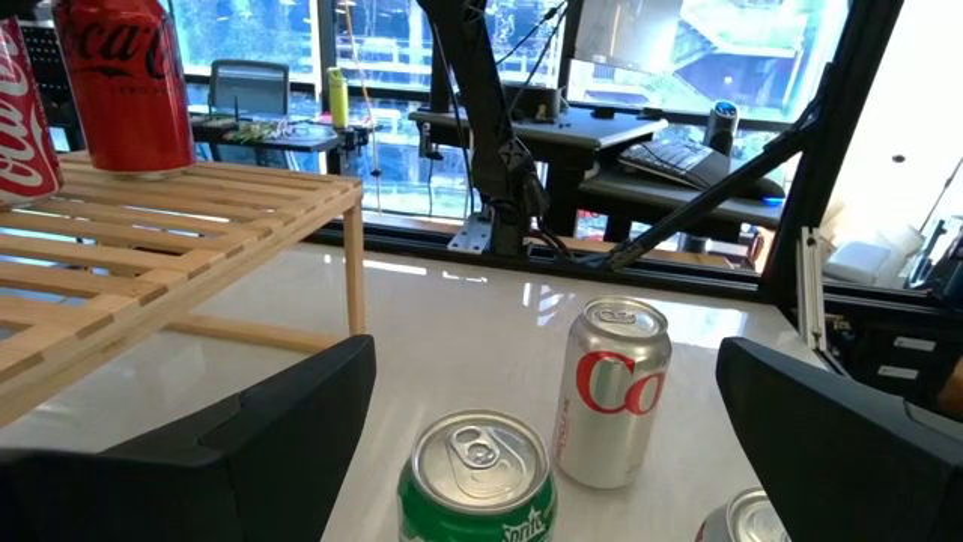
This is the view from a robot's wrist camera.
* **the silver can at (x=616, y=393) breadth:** 2.5 inches
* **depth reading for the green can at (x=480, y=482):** 7.1 inches
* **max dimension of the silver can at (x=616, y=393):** 5.2 inches
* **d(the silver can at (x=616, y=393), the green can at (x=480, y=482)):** 5.6 inches
